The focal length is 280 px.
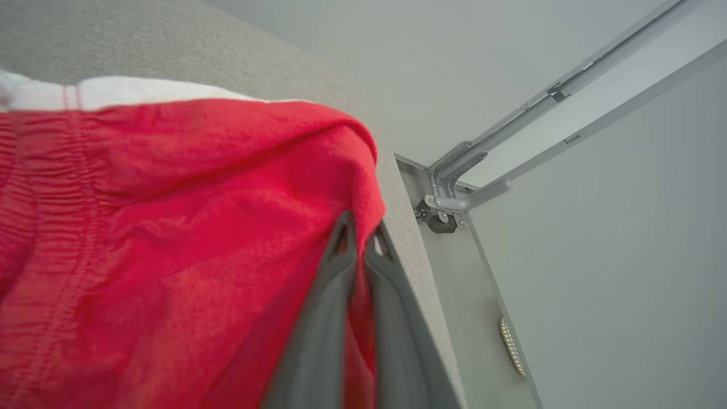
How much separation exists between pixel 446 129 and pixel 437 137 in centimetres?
3.7

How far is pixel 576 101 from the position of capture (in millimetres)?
802

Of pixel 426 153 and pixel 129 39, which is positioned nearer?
pixel 129 39

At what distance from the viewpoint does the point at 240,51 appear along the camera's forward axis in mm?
229

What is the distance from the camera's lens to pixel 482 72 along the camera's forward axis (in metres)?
0.688

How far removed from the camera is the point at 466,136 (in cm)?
88.3

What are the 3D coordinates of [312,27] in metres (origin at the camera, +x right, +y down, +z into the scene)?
(-0.095, -0.339, 0.533)

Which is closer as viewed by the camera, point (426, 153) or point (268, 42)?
point (268, 42)

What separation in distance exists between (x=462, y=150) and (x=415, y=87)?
13.22 inches

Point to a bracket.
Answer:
(447, 203)

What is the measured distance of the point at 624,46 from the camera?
2.145ft

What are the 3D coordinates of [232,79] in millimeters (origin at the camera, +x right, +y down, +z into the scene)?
(-96, -91, 204)

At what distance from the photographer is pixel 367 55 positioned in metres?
0.600

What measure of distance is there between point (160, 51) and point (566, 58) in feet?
2.879

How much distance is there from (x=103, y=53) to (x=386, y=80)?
0.583m

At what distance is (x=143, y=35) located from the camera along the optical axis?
176mm

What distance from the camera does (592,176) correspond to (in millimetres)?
584

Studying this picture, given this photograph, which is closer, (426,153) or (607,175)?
(607,175)
